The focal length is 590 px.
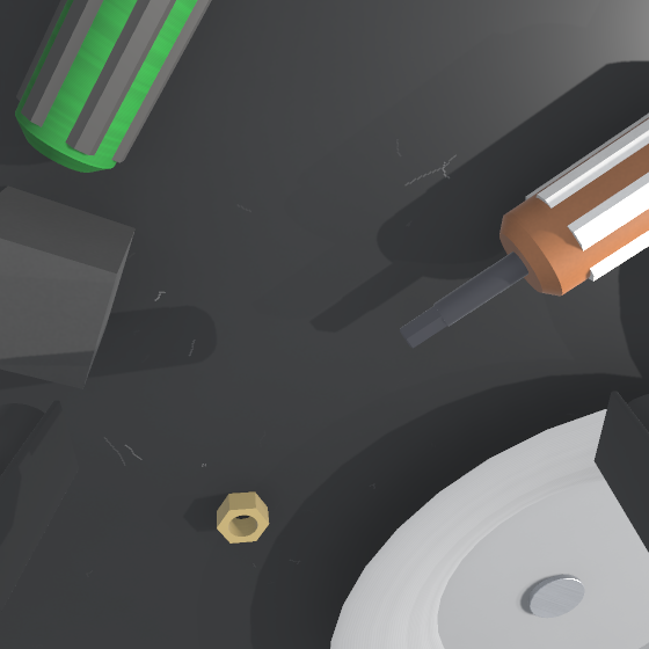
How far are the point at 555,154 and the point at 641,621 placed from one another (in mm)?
189

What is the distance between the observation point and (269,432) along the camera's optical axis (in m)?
0.161

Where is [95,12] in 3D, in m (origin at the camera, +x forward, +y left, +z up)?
(0.094, 0.037, 0.050)

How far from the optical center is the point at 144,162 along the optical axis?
124 millimetres

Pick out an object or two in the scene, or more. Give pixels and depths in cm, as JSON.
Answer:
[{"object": "nut", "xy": [245, 525], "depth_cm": 17.2}, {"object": "block", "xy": [56, 285], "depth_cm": 10.6}, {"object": "screwdriver", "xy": [562, 231], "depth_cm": 12.3}, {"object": "plate", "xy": [504, 554], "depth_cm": 19.4}, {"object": "coin", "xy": [555, 596], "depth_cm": 20.6}]

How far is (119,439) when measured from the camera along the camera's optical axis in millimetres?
155

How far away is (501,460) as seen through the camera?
156 millimetres

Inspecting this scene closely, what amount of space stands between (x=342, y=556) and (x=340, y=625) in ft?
0.065

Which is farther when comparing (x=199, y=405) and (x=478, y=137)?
(x=199, y=405)

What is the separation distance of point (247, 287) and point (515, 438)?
0.309 ft

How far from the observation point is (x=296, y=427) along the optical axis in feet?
0.531

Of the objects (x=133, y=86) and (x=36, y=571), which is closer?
(x=133, y=86)

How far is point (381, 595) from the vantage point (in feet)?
0.585

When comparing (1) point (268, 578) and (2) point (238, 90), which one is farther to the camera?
(1) point (268, 578)

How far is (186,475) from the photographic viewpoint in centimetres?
16.4

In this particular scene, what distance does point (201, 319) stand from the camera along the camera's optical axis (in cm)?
14.3

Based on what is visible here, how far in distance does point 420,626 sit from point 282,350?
4.60 inches

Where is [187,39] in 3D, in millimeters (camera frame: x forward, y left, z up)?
(103, 24, 50)
